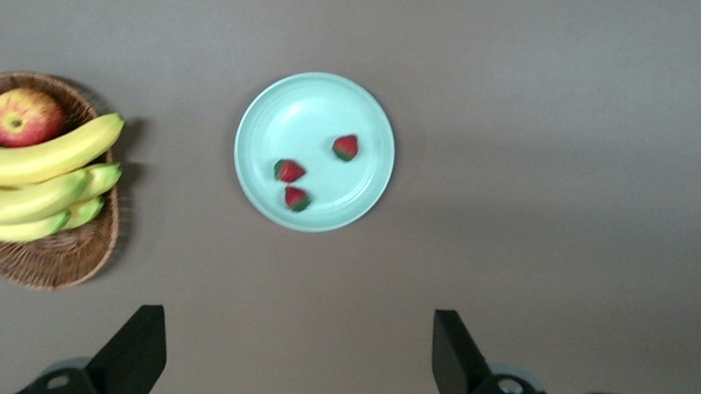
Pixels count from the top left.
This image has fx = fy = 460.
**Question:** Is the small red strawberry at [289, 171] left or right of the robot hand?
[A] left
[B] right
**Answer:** A

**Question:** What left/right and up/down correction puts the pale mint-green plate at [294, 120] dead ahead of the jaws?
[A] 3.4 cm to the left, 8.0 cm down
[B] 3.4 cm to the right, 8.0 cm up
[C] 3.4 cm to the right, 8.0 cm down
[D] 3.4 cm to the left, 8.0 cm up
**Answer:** D

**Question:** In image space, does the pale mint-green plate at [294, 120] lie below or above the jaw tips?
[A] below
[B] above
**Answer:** B

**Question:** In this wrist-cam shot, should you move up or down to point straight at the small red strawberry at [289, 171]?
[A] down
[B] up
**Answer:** B

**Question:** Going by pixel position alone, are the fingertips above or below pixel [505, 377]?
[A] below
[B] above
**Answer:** B

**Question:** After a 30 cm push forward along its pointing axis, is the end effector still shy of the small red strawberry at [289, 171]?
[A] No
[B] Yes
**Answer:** B

